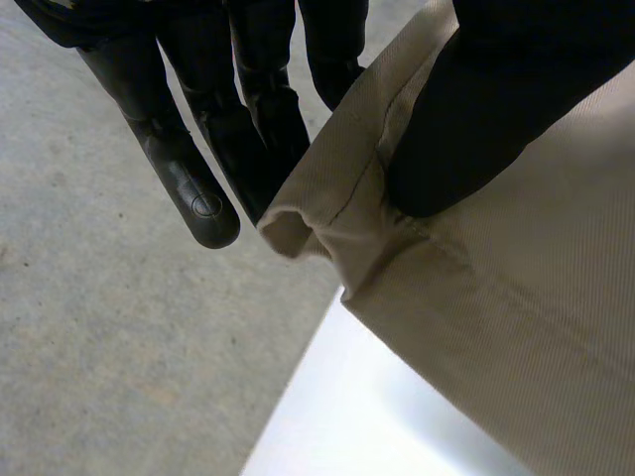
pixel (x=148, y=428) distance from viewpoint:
50.6 centimeters
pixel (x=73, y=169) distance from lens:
50.5 centimeters
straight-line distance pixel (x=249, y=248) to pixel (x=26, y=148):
31.0 centimeters
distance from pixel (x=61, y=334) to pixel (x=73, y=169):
21.3 centimeters
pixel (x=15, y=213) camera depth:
48.1 centimeters
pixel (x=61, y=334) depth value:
48.5 centimeters
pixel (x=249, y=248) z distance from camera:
56.6 centimeters
